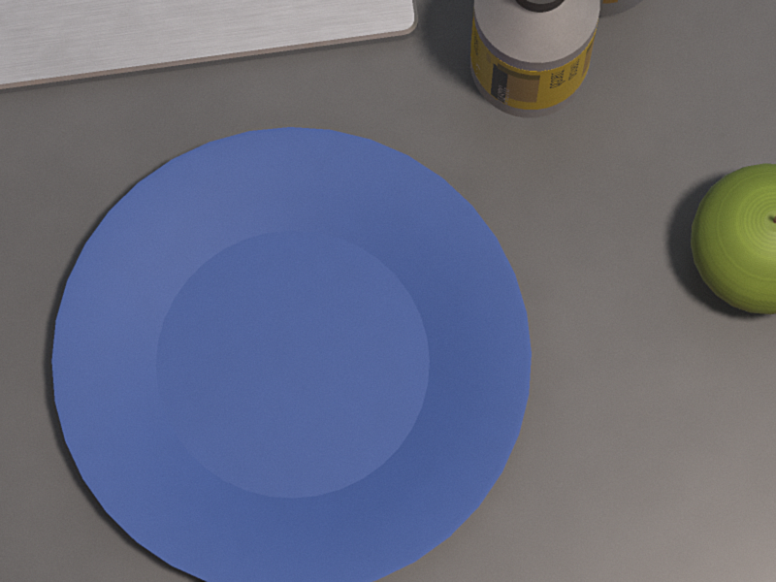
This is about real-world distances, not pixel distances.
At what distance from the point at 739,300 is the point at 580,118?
0.14 metres

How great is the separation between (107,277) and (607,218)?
0.27 m

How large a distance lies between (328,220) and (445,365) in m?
0.10

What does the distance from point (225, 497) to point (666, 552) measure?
22.9cm

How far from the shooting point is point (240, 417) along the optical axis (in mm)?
1514

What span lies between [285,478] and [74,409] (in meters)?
0.11

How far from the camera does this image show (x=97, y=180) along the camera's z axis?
60.96 inches

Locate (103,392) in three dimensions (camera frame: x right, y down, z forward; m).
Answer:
(-0.147, 0.052, 1.509)

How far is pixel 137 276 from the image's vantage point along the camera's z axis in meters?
1.52

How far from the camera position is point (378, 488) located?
1.50 m

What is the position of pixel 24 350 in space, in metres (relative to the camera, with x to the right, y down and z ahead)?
(-0.190, 0.031, 1.527)

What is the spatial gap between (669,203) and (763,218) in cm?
8.7

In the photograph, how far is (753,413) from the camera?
1517mm

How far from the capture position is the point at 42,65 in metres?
1.55

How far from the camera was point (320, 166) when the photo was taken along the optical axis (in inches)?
60.44

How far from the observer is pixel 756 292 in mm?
1476

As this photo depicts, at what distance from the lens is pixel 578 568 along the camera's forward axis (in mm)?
1499

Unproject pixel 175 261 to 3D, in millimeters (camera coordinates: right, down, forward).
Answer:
(-112, -15, 1530)
